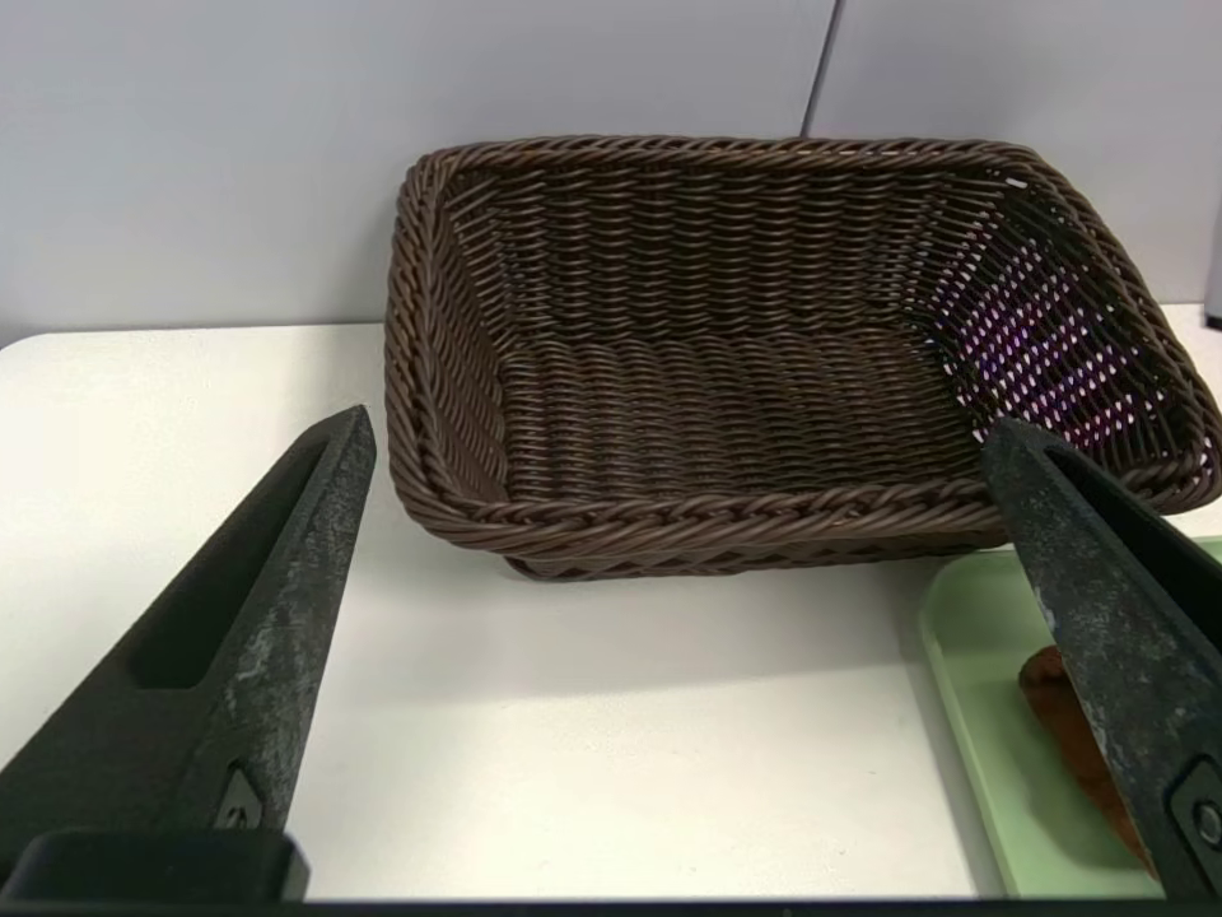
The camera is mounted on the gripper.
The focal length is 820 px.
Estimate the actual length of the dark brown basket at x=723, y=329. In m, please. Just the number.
0.295
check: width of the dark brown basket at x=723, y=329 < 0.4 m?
yes
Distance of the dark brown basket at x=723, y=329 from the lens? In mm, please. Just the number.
424
